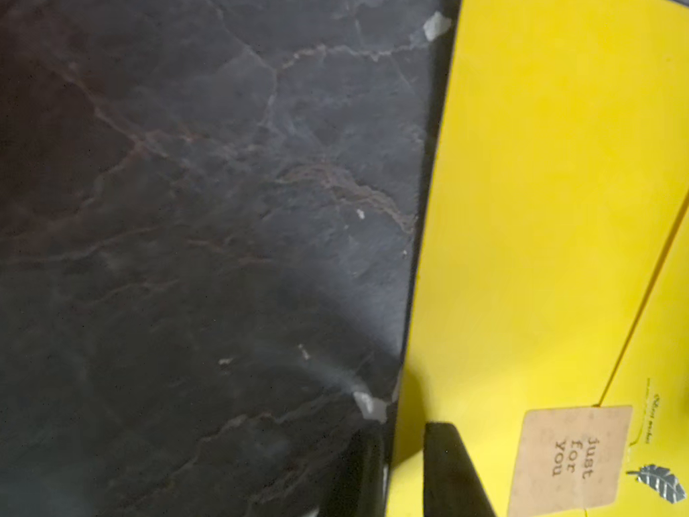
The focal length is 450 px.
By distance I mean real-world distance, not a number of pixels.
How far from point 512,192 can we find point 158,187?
0.069 m

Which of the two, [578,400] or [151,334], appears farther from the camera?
[578,400]

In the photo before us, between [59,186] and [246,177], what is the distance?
28 millimetres

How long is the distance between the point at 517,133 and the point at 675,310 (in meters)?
0.068

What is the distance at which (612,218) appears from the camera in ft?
0.334

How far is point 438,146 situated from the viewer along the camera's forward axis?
3.46 inches

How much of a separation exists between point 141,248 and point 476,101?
0.067 metres

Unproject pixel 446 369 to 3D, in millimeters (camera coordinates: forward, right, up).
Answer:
(99, 23, -22)

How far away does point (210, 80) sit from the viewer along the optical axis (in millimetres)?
77

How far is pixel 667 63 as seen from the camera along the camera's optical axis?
9.7 cm

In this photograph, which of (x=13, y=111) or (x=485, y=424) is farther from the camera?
(x=485, y=424)

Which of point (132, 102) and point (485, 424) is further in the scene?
point (485, 424)

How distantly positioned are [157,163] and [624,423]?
124 millimetres

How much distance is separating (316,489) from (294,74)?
76mm

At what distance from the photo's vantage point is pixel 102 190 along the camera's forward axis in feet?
0.254

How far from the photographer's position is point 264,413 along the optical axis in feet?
0.303

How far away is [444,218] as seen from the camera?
9.1 centimetres

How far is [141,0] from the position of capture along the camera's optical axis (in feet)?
0.237

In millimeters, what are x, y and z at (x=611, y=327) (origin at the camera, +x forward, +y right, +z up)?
(108, 68, -16)

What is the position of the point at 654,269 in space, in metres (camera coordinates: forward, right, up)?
(0.108, 0.080, -0.003)

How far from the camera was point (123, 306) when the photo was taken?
0.082 meters
